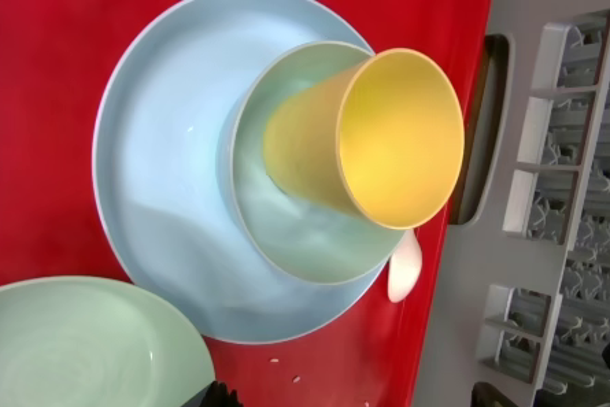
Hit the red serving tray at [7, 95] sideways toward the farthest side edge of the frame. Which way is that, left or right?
Right.

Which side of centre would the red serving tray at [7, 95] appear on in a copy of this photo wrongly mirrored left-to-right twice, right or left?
Left.

